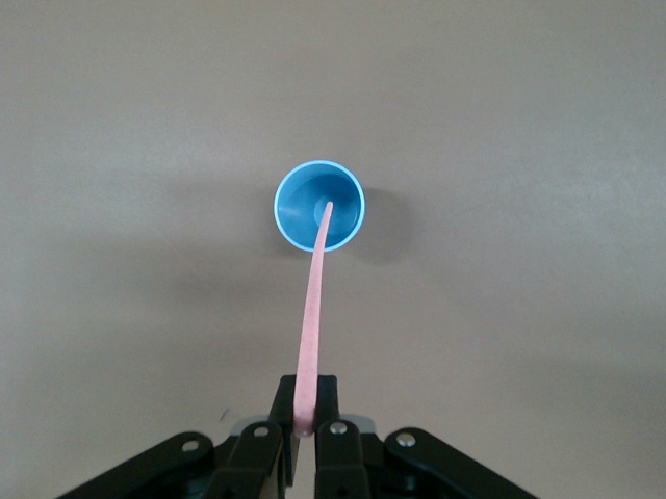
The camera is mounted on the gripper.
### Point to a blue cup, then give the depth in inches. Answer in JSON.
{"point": [319, 206], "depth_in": 16.5}

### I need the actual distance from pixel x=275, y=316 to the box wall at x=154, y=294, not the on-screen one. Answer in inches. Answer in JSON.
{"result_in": null}

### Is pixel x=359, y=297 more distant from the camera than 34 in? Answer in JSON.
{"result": false}

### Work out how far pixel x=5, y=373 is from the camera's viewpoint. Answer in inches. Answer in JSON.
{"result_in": 19.6}

